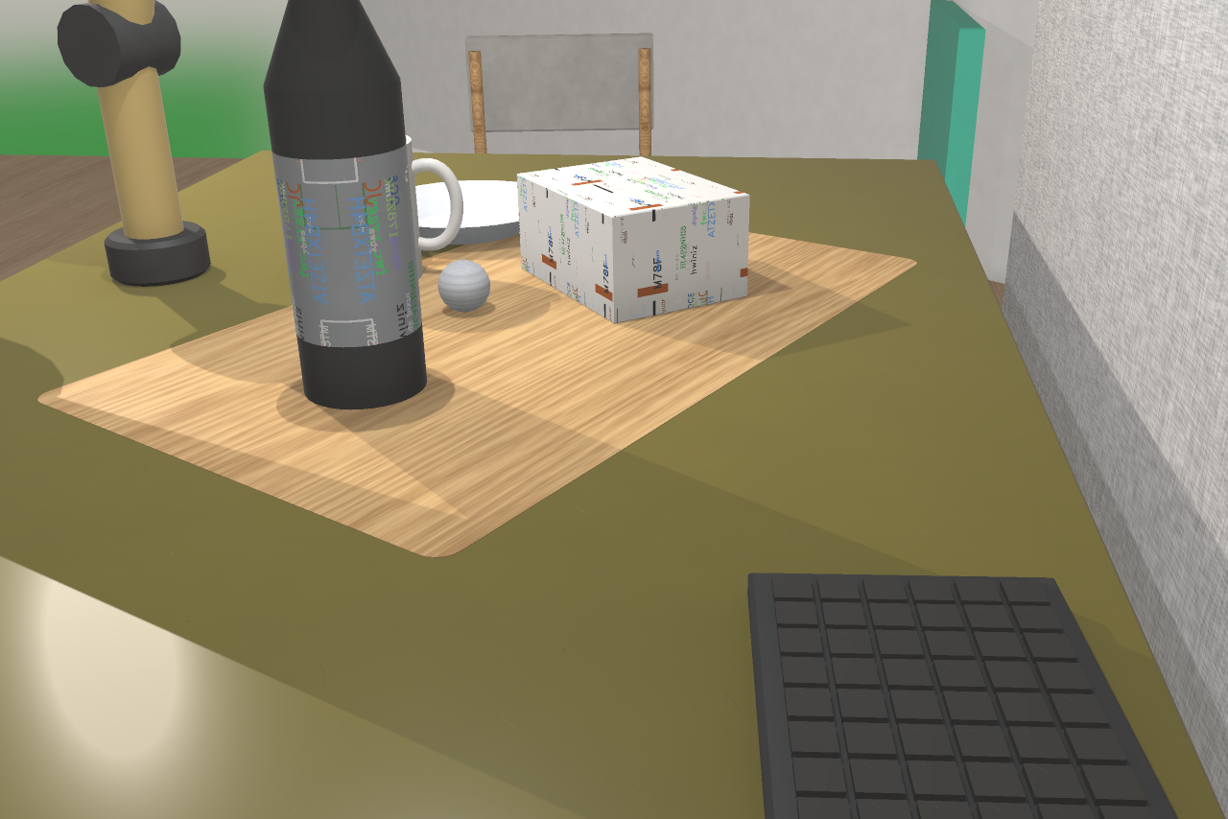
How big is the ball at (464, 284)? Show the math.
True size: about 3.6 cm
Opposite edges: (464, 260), (464, 311)
Size in the image = 311 - 260 = 51 px
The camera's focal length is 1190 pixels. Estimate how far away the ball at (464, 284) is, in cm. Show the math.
Distance = focal length * true size / size in the image = 1190 * 3.6 / 51 = 84.0 cm
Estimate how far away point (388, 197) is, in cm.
67.7
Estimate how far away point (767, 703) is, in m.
0.432
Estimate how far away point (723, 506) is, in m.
0.597
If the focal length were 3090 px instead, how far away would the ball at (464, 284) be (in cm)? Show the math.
Distance = focal length * true size / size in the image = 3090 * 3.6 / 51 = 218.1 cm
